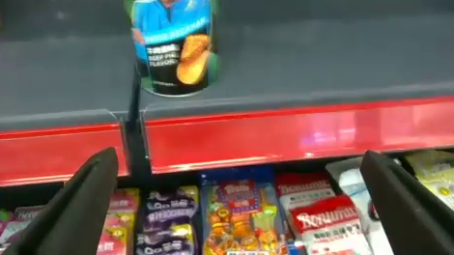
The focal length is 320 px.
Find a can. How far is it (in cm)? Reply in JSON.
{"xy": [172, 18], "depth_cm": 19.9}
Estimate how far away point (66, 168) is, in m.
0.23
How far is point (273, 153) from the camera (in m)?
0.24
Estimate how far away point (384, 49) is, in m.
0.28
